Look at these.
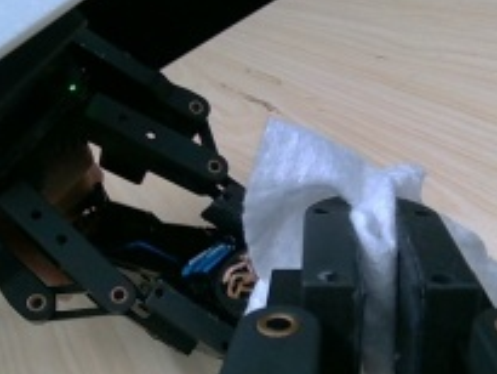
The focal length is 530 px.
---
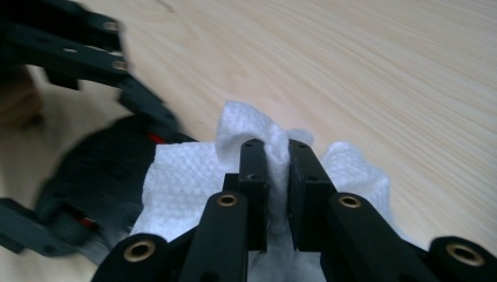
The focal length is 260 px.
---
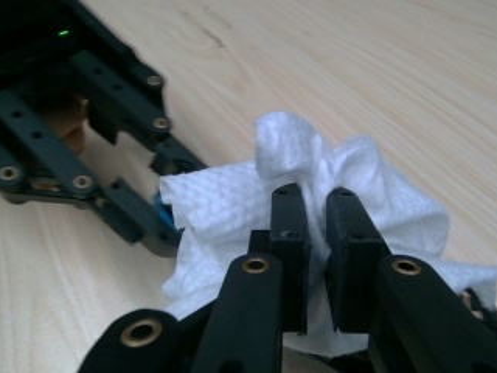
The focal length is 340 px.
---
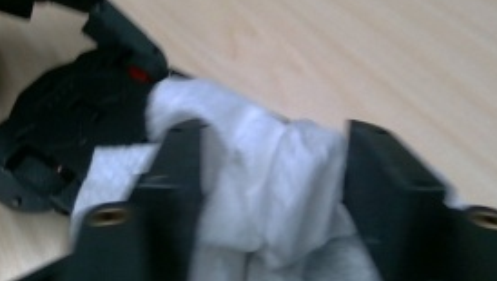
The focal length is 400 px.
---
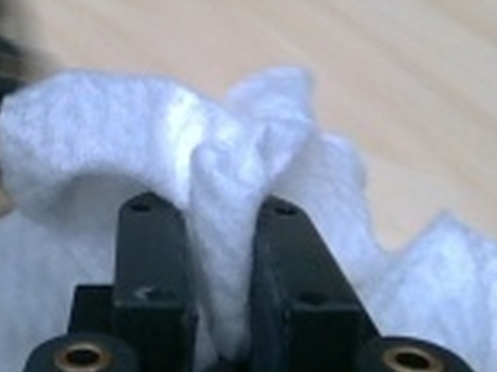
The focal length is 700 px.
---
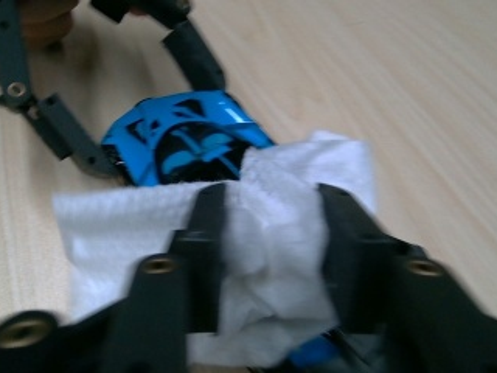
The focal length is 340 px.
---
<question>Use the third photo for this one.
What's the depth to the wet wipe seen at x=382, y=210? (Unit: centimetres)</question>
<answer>11.1 cm</answer>
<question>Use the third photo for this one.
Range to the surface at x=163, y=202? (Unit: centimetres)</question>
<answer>12.7 cm</answer>
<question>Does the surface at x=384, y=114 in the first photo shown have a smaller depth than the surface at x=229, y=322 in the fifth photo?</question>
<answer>no</answer>
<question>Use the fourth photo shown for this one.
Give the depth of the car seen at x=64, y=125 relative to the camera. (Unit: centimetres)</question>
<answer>14.1 cm</answer>
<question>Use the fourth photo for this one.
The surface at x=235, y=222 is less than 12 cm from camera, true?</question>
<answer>yes</answer>
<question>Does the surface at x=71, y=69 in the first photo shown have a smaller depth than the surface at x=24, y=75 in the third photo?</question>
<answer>no</answer>
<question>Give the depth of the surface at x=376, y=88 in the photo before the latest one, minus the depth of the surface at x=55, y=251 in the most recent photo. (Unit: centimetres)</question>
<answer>7.6 cm</answer>
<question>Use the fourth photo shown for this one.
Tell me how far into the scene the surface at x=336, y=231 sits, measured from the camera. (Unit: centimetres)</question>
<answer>10.2 cm</answer>
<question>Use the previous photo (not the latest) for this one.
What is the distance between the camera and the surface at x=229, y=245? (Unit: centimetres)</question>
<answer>9.3 cm</answer>
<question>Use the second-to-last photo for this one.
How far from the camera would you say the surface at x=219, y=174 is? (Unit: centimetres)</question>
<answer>9.5 cm</answer>
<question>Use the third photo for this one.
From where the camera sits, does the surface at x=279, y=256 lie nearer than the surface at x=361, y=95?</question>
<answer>yes</answer>
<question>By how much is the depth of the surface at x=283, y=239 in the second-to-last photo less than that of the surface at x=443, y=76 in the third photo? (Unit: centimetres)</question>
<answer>18.5 cm</answer>
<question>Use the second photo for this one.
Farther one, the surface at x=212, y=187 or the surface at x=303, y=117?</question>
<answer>the surface at x=303, y=117</answer>
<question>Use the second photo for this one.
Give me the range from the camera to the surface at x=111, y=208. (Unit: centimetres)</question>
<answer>11.2 cm</answer>
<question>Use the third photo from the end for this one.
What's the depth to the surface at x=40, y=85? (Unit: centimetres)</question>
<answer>15.1 cm</answer>
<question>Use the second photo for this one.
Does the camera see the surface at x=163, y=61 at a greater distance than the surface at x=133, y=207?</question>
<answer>yes</answer>
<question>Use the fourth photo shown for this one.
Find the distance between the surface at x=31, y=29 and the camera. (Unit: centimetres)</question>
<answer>22.1 cm</answer>
